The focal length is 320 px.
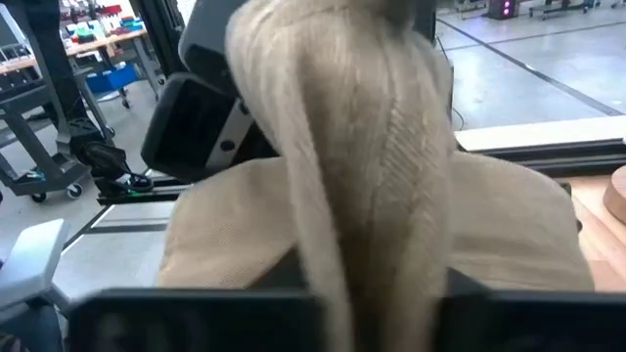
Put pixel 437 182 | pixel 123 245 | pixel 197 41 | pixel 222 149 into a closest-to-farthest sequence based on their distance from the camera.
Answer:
pixel 437 182 → pixel 197 41 → pixel 222 149 → pixel 123 245

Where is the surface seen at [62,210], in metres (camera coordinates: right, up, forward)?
(-2.135, -0.297, 2.670)

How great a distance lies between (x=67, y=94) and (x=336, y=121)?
0.711m

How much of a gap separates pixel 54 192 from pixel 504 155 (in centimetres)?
375.4

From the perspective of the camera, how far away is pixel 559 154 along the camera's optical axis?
51.8cm

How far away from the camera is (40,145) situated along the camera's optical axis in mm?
2643

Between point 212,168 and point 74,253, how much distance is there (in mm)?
2557

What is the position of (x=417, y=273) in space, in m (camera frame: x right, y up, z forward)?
(0.021, -0.020, 0.064)

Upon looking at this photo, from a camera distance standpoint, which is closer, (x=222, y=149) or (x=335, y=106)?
(x=335, y=106)

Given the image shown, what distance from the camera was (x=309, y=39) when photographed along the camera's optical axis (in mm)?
70

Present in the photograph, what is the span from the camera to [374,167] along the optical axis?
68 mm

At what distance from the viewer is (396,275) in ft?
0.220

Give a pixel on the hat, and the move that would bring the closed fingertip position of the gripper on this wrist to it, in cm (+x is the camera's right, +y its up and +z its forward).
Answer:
[362,147], offset (0.0, 2.5, -4.1)

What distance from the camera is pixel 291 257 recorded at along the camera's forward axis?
7.3 centimetres

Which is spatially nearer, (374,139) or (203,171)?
(374,139)

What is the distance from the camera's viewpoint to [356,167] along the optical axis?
0.069 meters

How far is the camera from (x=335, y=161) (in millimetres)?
70

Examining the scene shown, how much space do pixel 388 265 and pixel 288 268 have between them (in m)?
0.022
